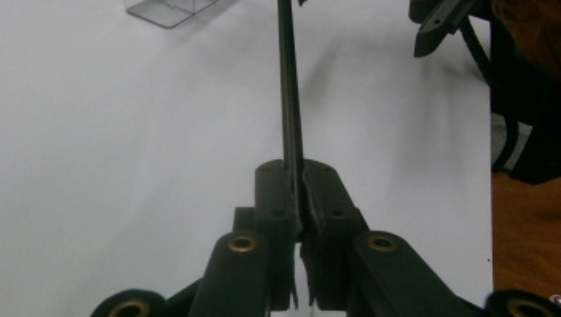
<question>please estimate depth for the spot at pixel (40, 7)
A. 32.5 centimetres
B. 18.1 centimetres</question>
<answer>A</answer>
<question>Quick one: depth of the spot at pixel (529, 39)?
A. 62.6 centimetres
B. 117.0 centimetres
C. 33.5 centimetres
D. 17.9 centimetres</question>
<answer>C</answer>
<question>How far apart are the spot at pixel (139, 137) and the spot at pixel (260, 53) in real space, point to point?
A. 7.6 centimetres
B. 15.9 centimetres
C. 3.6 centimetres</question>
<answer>B</answer>
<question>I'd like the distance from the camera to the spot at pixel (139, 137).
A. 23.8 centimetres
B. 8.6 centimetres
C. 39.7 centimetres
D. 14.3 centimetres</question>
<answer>A</answer>
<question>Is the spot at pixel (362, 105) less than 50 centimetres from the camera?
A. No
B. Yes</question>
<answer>B</answer>
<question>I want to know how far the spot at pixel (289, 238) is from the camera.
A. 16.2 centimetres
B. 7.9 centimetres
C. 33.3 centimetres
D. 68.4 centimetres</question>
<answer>B</answer>
